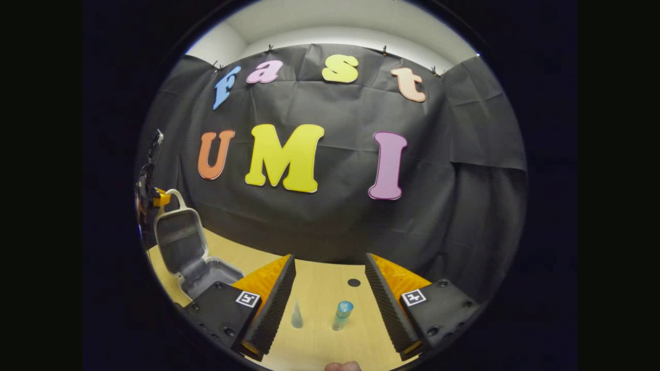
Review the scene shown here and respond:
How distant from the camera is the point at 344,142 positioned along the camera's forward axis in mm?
691

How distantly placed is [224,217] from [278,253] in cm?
38.7

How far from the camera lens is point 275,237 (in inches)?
31.37

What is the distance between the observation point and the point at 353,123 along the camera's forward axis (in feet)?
2.220

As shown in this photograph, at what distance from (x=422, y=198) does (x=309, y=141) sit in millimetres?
607

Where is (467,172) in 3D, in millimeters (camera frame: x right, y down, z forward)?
(769, -180, 698)

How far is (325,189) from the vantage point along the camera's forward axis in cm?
72.5

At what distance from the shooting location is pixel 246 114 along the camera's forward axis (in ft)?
2.268

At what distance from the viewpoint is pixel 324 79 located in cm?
64.5

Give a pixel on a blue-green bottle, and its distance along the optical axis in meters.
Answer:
(341, 315), 0.301 meters

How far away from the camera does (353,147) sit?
693mm

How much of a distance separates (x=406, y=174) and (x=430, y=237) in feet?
1.334

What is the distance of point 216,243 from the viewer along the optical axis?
762 mm

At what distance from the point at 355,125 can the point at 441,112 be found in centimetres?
55.3

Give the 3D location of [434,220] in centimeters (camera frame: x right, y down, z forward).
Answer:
(53.7, 11.2, 74.6)

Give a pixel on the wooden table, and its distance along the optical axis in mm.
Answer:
(319, 281), 634 mm

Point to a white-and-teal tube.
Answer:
(297,315)
